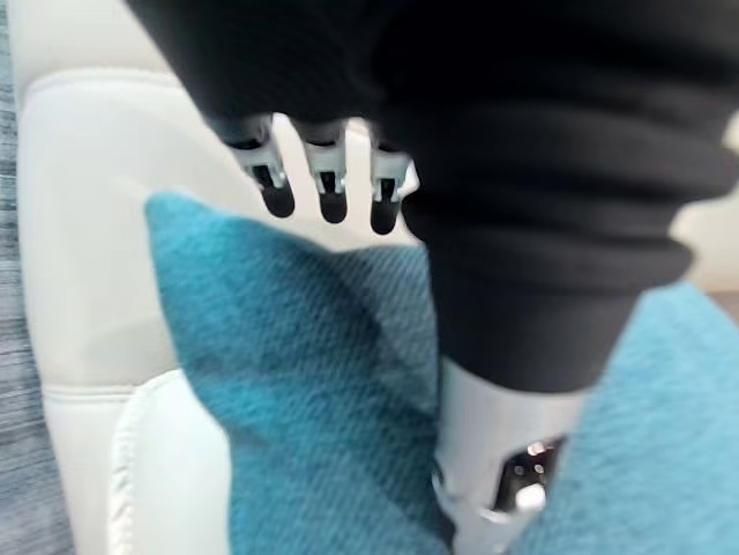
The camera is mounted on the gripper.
**What's the distance to the spot at pixel (411,423) from the camera position (centimetres)? Answer in a sentence.**
In camera coordinates, the spot at pixel (411,423) has a depth of 11.6 centimeters.

**Where along the depth axis is the spot at pixel (20,485), counting from the camera (centimetres)? Answer in a sentence.**
The camera's distance to the spot at pixel (20,485) comes out to 39.7 centimeters.

**Please verify whether the lens is less than 6 centimeters from the spot at pixel (241,319). True or false?**
False

